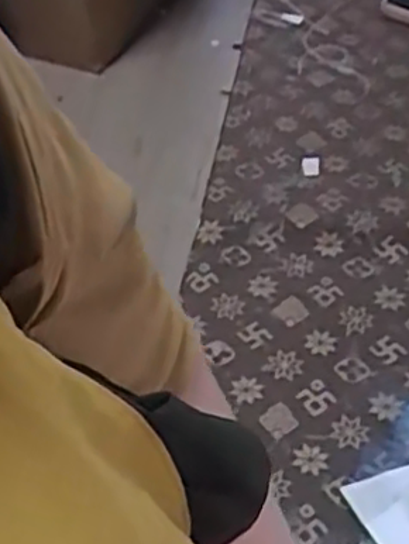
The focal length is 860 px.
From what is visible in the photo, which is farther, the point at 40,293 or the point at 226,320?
the point at 226,320

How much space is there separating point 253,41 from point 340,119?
0.14 m

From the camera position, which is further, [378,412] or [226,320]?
[226,320]

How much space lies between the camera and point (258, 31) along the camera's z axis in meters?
0.84

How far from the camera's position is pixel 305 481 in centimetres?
52.8

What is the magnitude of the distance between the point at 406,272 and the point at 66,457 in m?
0.48

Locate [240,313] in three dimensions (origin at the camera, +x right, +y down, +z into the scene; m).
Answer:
(0.026, 0.030, 0.620)

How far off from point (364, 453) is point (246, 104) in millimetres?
353

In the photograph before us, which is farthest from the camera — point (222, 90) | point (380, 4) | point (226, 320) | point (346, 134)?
point (222, 90)

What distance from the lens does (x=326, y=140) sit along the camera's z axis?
73.4 cm

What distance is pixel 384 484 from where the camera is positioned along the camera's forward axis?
51.7 centimetres

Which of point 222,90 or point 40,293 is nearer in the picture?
point 40,293

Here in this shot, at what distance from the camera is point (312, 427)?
0.55m

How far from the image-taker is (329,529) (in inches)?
19.79

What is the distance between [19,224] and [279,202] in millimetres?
474

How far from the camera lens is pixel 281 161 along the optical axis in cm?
71.4

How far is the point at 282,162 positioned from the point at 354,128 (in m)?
0.08

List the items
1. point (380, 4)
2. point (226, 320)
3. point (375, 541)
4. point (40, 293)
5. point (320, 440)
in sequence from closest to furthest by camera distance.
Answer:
point (40, 293)
point (375, 541)
point (320, 440)
point (226, 320)
point (380, 4)

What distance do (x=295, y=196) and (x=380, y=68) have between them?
0.19 meters

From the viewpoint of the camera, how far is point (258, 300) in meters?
0.63

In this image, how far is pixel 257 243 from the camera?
66.0 centimetres

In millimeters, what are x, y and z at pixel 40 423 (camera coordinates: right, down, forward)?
(-37, 34, 192)

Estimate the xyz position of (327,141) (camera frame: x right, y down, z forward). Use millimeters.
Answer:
(105, -111, 733)
